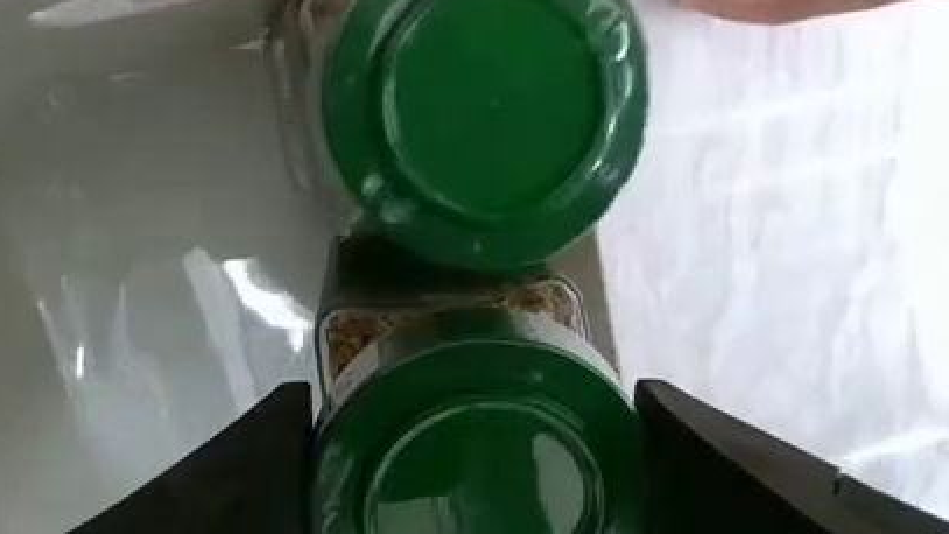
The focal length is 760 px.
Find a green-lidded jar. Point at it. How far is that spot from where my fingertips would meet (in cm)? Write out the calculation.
Where the fingertips would meet: pixel (484, 412), depth: about 10.9 cm
Green-lidded jar: pixel (476, 516), depth: about 9.4 cm
Forward = object depth - fingertip depth = 9.4 - 10.9 = -1.5 cm
Right of the fingertips: about -0.2 cm
Down from the fingertips: about 1.1 cm
Total distance = sqrt(forward^2 + right^2 + down^2) = sqrt((-1.5)^2 + (-0.2)^2 + 1.1^2) = 1.9 cm
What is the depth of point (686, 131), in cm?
23.1
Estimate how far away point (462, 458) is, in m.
0.093
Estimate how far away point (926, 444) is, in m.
0.289
